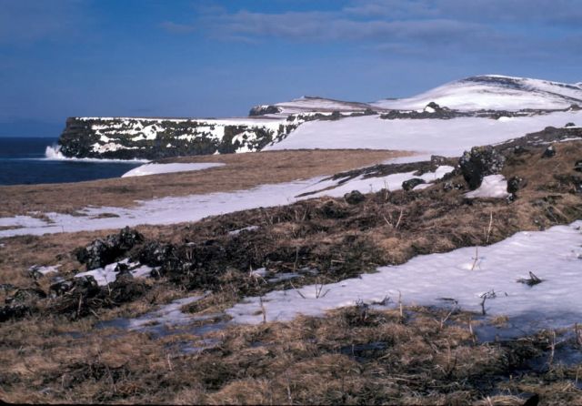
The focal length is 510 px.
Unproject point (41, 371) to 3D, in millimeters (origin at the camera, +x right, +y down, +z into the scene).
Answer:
(-2840, 1919, 5797)

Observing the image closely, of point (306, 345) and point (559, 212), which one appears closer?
point (306, 345)

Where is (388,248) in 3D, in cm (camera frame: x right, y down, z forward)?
(203, 93, 1057)

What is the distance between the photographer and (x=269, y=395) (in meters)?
4.82

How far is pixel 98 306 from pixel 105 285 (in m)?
1.31

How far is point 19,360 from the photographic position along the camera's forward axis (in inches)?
247

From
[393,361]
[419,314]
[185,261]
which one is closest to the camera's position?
[393,361]

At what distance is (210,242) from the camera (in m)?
12.5

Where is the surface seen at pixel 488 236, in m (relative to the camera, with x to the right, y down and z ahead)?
(4.21, 0.71, 10.84)

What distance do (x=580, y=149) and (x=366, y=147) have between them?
36.6 metres

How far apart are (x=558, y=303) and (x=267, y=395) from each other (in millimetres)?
4849

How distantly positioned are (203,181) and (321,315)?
31.5 m

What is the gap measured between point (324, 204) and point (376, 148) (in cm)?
3504

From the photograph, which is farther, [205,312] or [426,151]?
[426,151]

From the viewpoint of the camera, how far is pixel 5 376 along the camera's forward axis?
5.77m

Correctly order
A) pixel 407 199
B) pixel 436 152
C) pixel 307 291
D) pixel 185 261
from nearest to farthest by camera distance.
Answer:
pixel 307 291, pixel 185 261, pixel 407 199, pixel 436 152

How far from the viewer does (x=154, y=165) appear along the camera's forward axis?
172 ft

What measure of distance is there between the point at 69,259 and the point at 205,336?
8657 millimetres

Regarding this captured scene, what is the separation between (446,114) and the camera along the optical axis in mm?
64125

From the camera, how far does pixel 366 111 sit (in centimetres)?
7706

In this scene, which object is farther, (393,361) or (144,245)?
(144,245)

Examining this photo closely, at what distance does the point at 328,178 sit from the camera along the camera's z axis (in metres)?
32.1

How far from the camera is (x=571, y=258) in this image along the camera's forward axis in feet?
31.3
